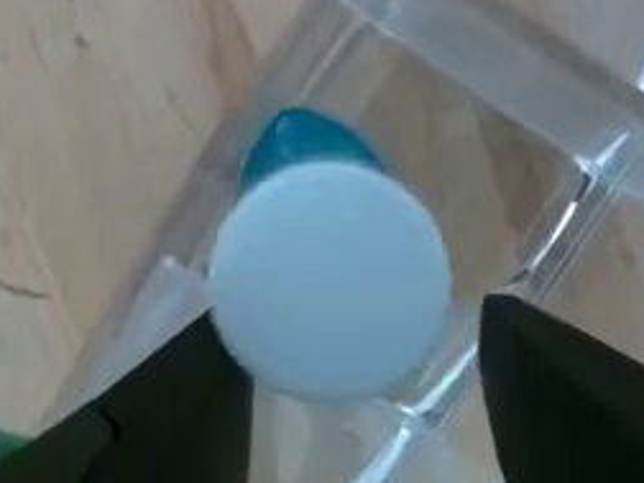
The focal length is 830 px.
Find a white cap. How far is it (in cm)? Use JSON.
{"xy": [325, 259], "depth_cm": 7.8}
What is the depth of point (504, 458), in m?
0.096
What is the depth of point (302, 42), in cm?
17.1
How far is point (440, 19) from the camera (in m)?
0.169
